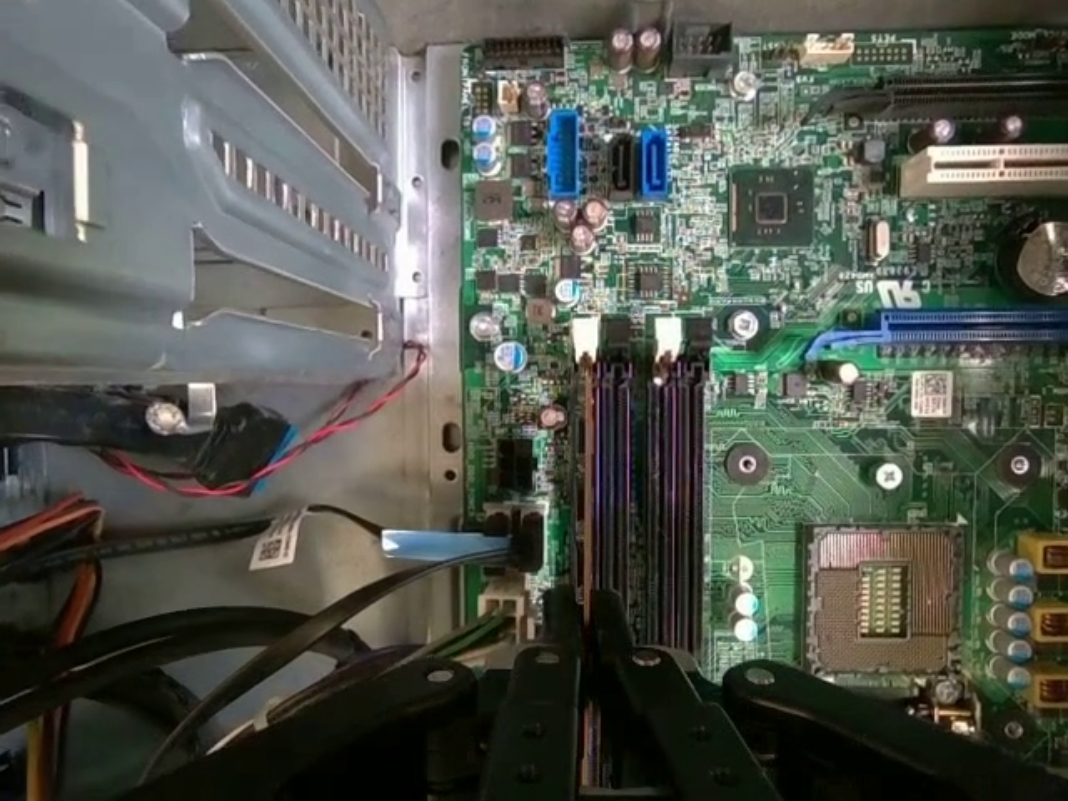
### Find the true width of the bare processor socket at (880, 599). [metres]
0.042 m or so.

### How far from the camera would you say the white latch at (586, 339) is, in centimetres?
16.9 cm from the camera.

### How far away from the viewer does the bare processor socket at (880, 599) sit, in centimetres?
Around 18.5 cm.

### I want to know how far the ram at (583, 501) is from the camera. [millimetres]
The camera is 180 mm from the ram at (583, 501).

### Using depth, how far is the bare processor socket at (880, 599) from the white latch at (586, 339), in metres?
Approximately 0.112 m.

